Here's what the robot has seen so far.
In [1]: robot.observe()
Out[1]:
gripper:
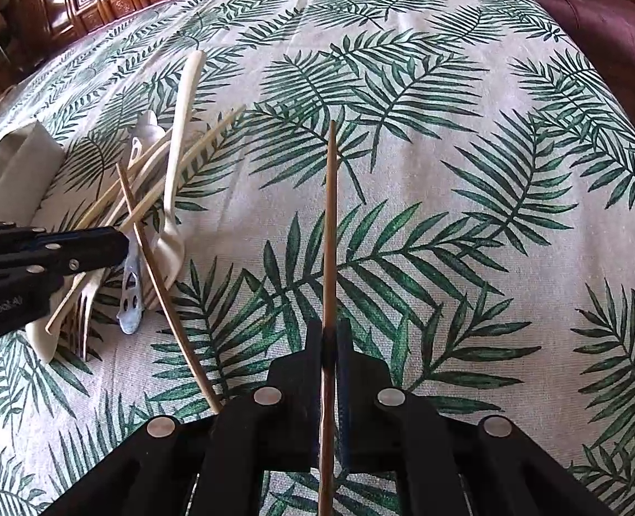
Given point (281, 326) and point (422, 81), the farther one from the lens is point (422, 81).
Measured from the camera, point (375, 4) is 307 millimetres away.
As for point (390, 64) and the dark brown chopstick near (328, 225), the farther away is point (390, 64).
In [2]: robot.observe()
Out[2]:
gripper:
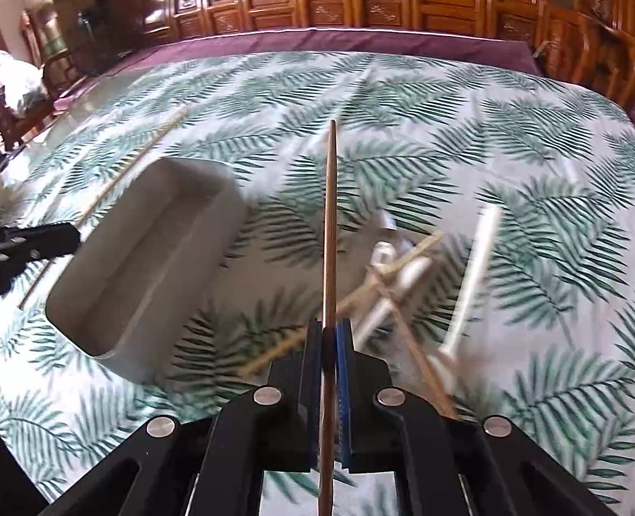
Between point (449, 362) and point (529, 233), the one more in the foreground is point (449, 362).
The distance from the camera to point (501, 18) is 823 millimetres.
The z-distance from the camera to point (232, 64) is 633 millimetres.
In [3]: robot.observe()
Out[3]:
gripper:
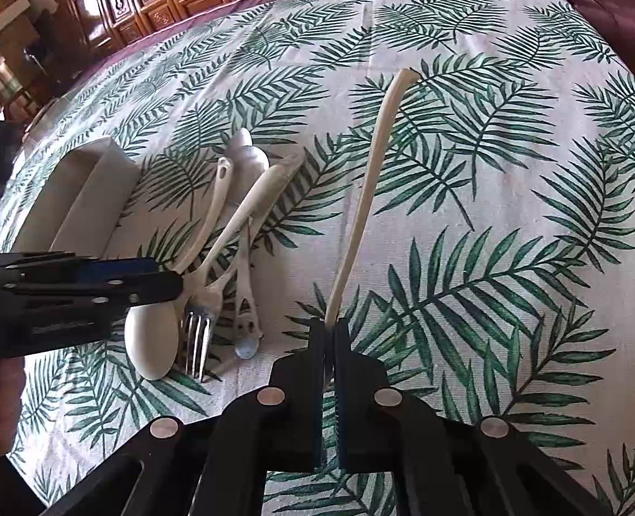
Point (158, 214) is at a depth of 279 millimetres.
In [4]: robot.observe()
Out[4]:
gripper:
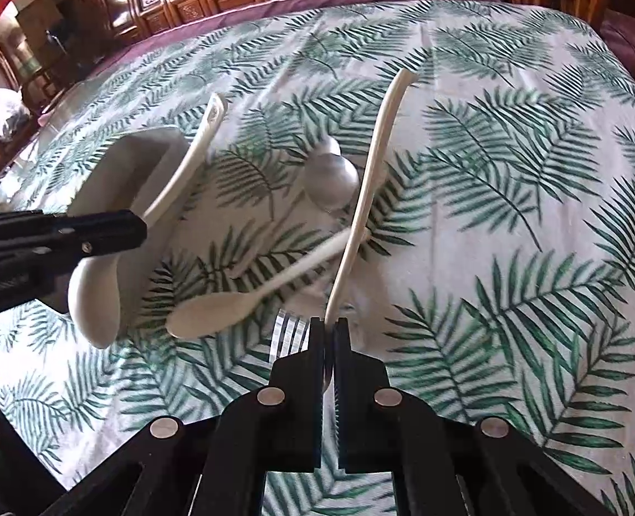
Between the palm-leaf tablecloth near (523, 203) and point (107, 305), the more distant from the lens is the palm-leaf tablecloth near (523, 203).
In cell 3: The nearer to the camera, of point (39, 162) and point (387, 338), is point (387, 338).
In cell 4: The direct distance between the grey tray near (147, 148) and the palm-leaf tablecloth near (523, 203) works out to 382 millimetres.
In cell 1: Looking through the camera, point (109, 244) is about 154 millimetres away.
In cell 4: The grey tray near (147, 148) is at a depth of 343 millimetres.
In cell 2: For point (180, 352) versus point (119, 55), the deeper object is point (119, 55).
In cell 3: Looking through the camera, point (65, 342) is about 116 millimetres away.
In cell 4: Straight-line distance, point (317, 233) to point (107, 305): 158 millimetres.
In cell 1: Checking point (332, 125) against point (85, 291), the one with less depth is point (85, 291).
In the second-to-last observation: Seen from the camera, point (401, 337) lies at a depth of 170 millimetres.
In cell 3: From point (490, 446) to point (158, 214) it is 294 millimetres.
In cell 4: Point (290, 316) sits 213 millimetres from the camera.
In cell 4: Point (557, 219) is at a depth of 210 millimetres.
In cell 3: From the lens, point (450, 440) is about 70 millimetres away.
